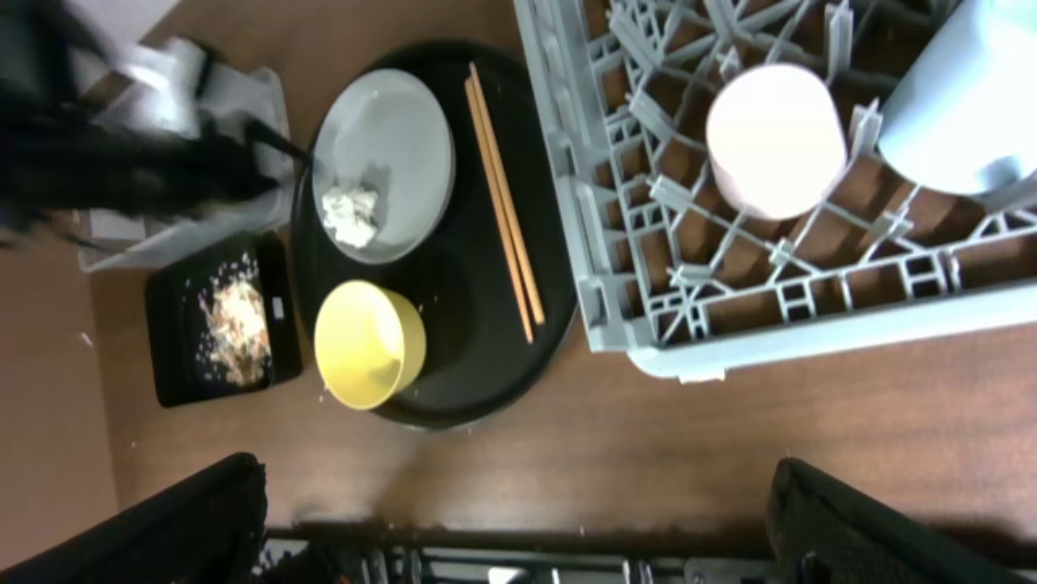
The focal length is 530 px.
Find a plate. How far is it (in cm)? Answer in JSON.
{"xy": [383, 151], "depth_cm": 53.7}
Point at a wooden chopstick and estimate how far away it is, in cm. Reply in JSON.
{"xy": [470, 83], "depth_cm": 47.4}
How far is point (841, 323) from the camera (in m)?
0.312
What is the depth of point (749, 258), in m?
0.358
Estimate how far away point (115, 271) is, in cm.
86.4
